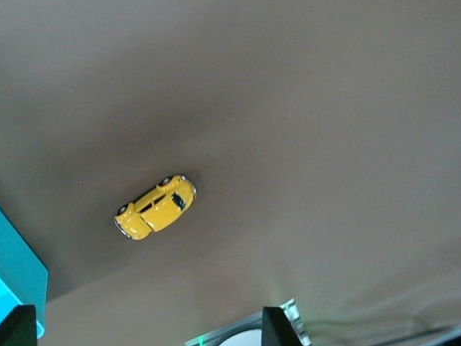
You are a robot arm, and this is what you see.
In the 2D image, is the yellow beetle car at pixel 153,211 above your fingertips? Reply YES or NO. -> YES.
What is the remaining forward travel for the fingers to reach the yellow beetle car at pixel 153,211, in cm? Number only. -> 31.3
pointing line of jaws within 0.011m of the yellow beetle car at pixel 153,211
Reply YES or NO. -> NO.
